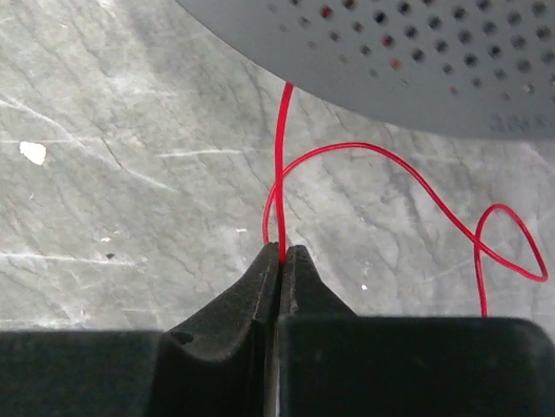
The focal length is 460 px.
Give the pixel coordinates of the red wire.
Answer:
(410,168)

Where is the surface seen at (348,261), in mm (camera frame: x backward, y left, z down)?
(-185, -29, 21)

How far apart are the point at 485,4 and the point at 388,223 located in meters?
0.104

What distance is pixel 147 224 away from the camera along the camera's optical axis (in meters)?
0.188

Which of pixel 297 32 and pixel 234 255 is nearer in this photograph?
pixel 297 32

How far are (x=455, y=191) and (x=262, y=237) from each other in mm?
77

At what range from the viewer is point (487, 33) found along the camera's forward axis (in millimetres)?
83

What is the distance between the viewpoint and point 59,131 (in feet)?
0.573

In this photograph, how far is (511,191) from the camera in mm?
165

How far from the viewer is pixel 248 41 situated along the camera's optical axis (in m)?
0.090

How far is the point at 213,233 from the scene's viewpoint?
0.611 ft

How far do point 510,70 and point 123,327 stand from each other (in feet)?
0.623

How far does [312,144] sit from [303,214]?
29 millimetres

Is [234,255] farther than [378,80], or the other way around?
[234,255]

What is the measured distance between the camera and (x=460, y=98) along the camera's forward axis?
90 mm

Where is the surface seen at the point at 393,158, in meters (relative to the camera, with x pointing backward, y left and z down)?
(-0.165, -0.043, -0.018)

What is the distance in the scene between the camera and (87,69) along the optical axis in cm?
16.3

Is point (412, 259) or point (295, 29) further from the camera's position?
point (412, 259)
